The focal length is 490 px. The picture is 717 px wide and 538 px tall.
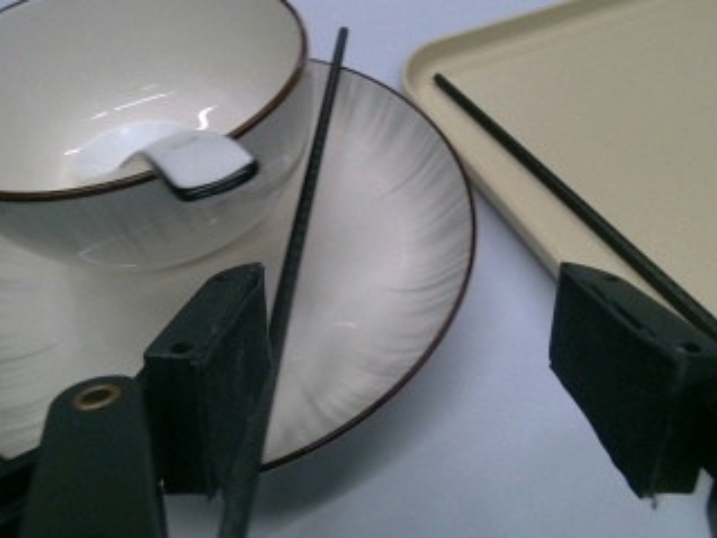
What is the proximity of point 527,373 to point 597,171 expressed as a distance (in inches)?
4.04

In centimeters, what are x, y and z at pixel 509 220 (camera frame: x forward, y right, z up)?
(19.1, 6.0, 1.9)

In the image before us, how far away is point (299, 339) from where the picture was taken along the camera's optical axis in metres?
0.163

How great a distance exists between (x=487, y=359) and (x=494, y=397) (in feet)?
0.043

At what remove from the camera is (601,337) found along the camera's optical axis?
0.081 metres

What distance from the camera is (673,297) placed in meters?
0.172

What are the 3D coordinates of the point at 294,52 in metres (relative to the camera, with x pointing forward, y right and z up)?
(0.155, -0.020, 0.069)

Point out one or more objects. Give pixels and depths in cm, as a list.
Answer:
- spoon (180, 160): 9.7 cm

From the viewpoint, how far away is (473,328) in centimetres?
17.0

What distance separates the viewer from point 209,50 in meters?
0.184

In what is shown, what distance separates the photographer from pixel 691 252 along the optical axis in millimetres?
185

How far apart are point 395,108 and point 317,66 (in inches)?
1.68

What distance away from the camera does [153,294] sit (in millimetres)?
176

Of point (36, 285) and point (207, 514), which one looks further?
point (36, 285)

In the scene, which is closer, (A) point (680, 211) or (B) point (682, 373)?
(B) point (682, 373)

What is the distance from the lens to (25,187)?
157mm

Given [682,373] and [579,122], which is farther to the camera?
[579,122]

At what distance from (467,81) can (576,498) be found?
19.6 centimetres
